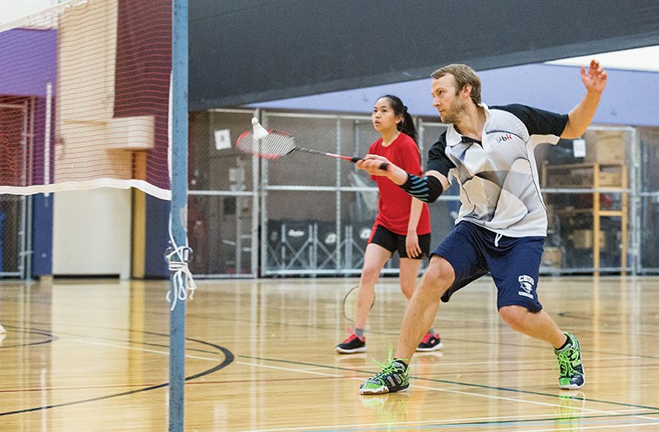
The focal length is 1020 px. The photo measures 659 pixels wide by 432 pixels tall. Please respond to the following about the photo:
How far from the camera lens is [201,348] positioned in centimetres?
774

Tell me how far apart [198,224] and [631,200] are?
33.5ft

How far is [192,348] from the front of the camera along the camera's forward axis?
25.4 feet

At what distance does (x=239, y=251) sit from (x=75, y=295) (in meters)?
6.13

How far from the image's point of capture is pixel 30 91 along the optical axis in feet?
29.5

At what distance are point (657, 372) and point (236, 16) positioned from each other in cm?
859

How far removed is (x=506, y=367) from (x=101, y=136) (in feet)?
10.9

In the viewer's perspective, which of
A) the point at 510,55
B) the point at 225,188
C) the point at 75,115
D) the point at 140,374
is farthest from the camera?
the point at 225,188

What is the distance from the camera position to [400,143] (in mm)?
7488

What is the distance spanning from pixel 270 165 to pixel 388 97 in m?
14.4

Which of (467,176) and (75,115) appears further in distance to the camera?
(75,115)

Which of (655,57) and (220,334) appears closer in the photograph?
(220,334)

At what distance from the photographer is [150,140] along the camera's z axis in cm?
634

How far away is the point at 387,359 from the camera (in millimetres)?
7176

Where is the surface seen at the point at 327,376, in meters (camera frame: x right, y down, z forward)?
(-0.01, 0.96, 6.12)

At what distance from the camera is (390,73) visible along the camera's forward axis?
1207 cm

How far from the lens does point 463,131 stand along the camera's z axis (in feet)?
17.6

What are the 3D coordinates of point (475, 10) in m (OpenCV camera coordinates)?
(1.57, -2.21, 11.00)

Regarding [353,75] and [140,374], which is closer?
[140,374]

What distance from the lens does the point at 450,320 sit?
1116 cm

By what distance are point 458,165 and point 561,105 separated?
1844 cm

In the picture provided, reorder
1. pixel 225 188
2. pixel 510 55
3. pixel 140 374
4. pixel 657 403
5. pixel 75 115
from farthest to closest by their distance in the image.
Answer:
pixel 225 188, pixel 510 55, pixel 75 115, pixel 140 374, pixel 657 403

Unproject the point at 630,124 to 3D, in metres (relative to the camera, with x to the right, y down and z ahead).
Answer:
(7.10, -2.15, 24.06)
